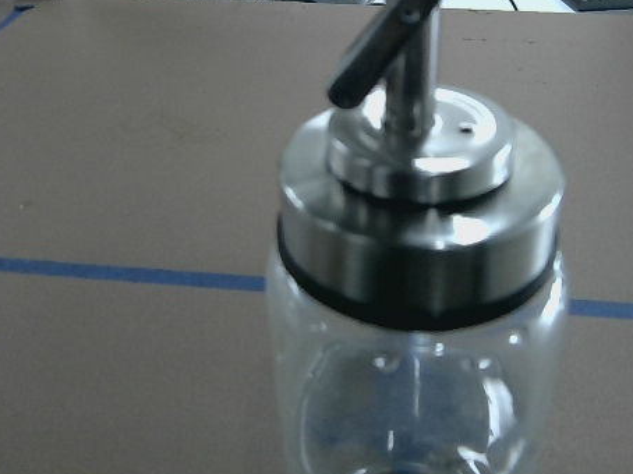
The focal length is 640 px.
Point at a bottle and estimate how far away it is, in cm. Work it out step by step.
Pixel: (417, 299)
Edge pixels: (280, 183), (563, 183)
Size in the image = 563 - 280 = 283 px
True size ~ 4.8 cm
Distance = focal length * true size / size in the image = 640 * 4.8 / 283 = 10.9 cm
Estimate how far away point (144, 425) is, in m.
0.253
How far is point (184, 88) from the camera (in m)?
0.499
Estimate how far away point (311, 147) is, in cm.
11.6
